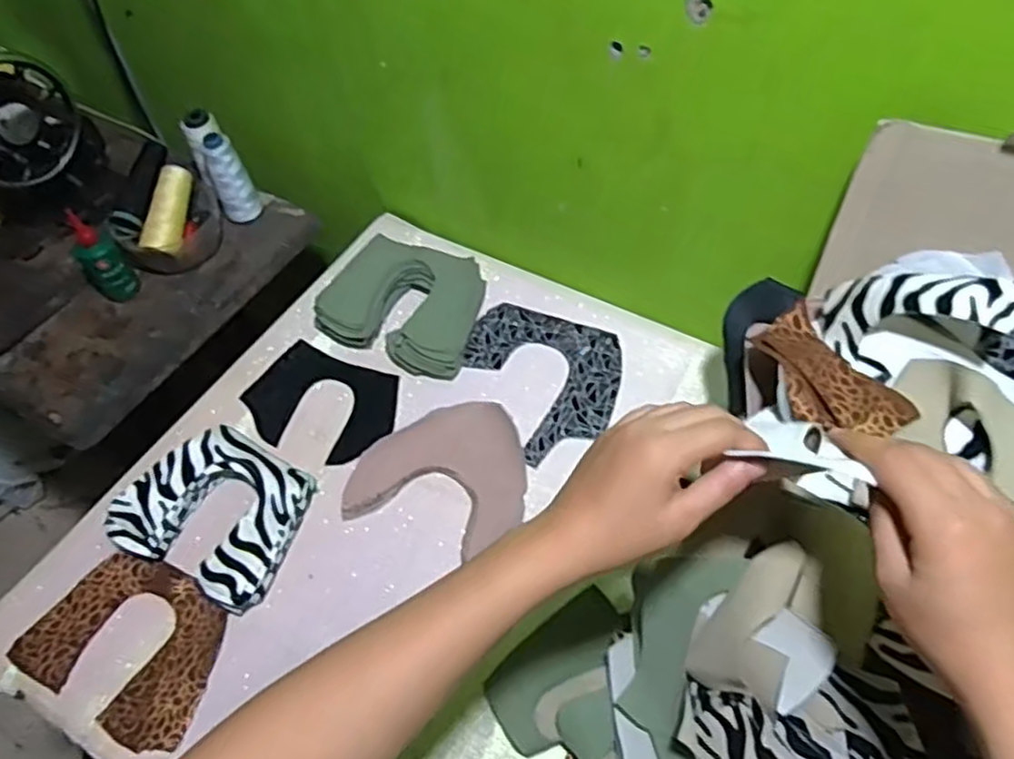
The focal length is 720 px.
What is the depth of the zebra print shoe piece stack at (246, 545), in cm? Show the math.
Edge pixels: (115, 496), (271, 584)
Actual span ≈ 16.5 cm
Span in pixels = √((271 − 115)² + (584 − 496)²) = 179 px
Depth = focal length × actual span / span in pixels = 720 × 16.5 / 179 = 66.4 cm
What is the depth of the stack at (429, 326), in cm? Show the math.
Edge pixels: (318, 294), (467, 342)
Actual span ≈ 17.0 cm
Span in pixels = √((467 − 318)² + (342 − 294)²) = 157 px
Depth = focal length × actual span / span in pixels = 720 × 17.0 / 157 = 78.0 cm
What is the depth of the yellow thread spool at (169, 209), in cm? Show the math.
Edge pixels: (177, 165), (159, 252)
Actual span ≈ 10.5 cm
Span in pixels = √((177 − 159)² + (252 − 165)²) = 89 px
Depth = focal length × actual span / span in pixels = 720 × 10.5 / 89 = 84.9 cm
